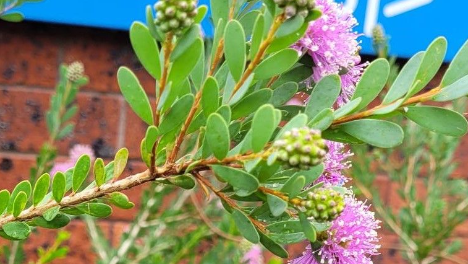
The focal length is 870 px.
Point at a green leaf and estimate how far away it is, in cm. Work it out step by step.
Position in the image: (374, 131)
Opposite edges: (340, 125), (404, 137)
Span in the image = √((404 − 340)² + (137 − 125)²) = 65 px
True span ≈ 1.7 cm
Distance from the camera = focal length × true span / span in the image = 870 × 1.7 / 65 = 22.8 cm
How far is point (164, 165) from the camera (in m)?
0.240
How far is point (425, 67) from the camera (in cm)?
23.1
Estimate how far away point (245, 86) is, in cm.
23.1
